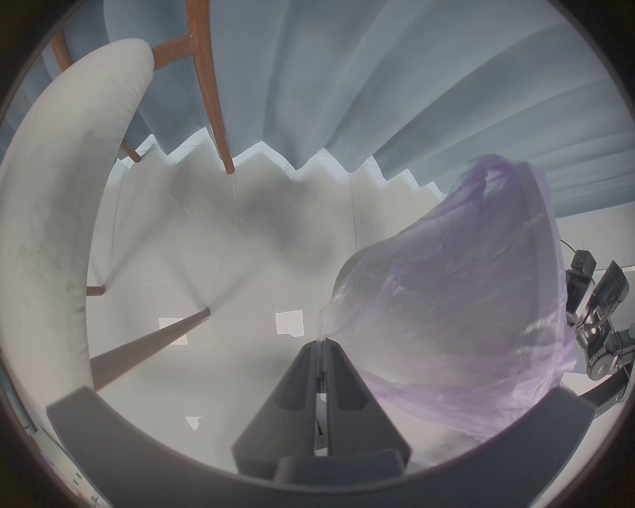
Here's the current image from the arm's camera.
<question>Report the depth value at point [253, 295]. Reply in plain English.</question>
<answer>Seen from the camera, point [253, 295] lies at a depth of 45.5cm.</answer>
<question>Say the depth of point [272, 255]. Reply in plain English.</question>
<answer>Point [272, 255] sits 47.9cm from the camera.</answer>
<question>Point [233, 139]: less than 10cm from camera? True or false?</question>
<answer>False.</answer>
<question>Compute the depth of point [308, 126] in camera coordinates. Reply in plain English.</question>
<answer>The distance between the lens and point [308, 126] is 32.8cm.</answer>
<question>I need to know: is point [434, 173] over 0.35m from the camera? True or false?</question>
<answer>True.</answer>
